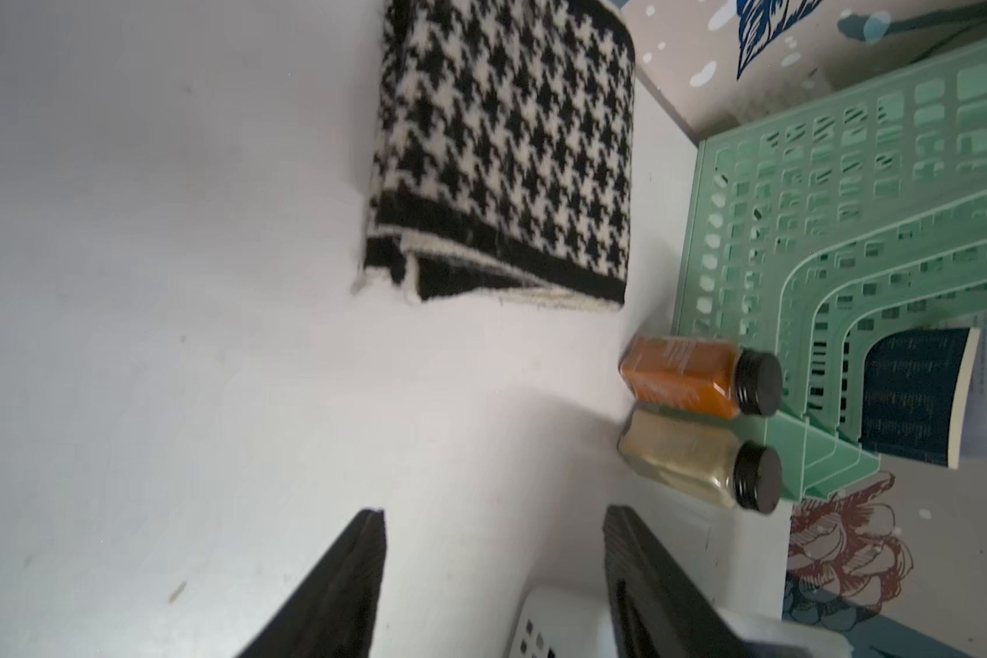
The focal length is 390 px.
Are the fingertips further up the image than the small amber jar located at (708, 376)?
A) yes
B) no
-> B) no
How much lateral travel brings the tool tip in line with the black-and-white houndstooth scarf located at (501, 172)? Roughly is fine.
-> 2 millimeters right
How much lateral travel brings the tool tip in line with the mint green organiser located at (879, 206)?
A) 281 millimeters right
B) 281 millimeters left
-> A) 281 millimeters right
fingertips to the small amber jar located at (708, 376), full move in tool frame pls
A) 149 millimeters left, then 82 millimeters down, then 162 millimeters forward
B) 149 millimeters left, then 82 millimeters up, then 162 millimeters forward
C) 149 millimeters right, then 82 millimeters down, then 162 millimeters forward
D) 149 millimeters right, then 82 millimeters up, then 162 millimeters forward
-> C) 149 millimeters right, then 82 millimeters down, then 162 millimeters forward
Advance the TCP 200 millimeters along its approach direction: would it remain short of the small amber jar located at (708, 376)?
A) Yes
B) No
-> B) No
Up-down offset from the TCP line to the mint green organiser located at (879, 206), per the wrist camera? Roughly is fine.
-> 15 millimeters up
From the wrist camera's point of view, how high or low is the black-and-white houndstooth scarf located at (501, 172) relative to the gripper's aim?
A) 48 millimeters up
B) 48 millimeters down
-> A) 48 millimeters up
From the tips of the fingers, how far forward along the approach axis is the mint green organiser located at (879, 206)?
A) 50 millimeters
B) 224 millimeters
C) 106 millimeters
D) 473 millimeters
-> B) 224 millimeters
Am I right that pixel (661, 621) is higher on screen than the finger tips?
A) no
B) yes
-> A) no
